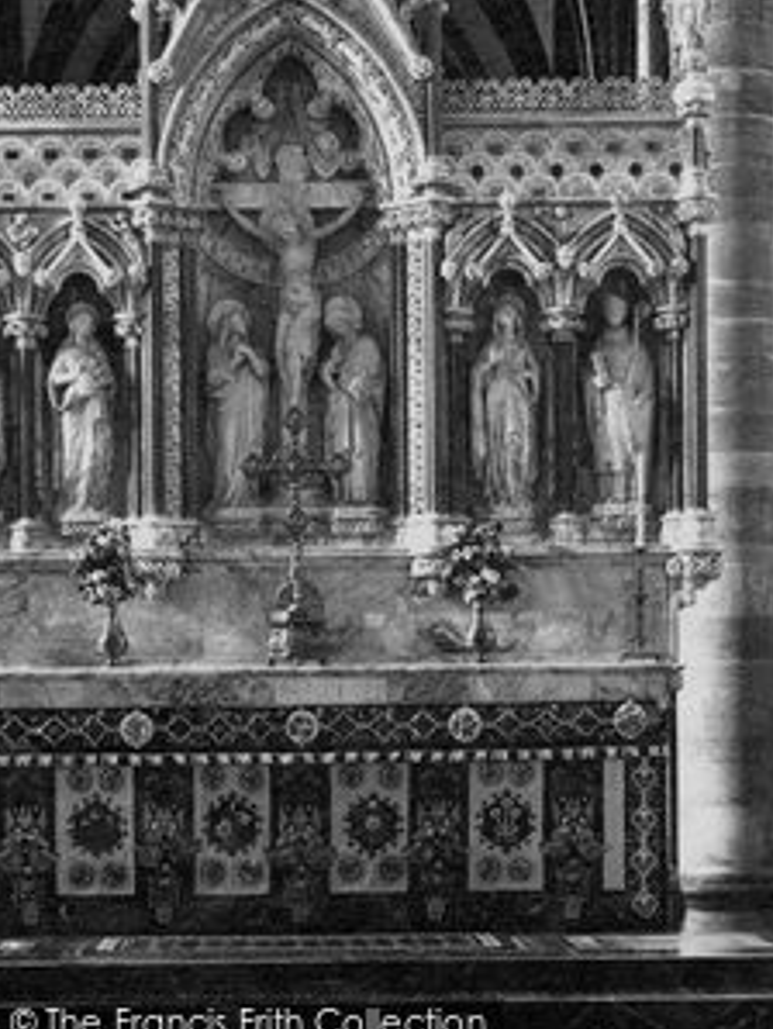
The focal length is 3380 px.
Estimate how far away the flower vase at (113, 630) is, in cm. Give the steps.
Endpoints: (113, 603), (113, 665)
True size: about 26.2 cm
Size in pixels = 665 - 603 = 62 px
Distance from the camera = focal length * true size / size in pixels = 3380 * 26.2 / 62 = 1428.3 cm
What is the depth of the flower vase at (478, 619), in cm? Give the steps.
Endpoints: (478, 591), (478, 656)
True size: about 27.6 cm
Size in pixels = 656 - 591 = 65 px
Distance from the camera = focal length * true size / size in pixels = 3380 * 27.6 / 65 = 1435.2 cm
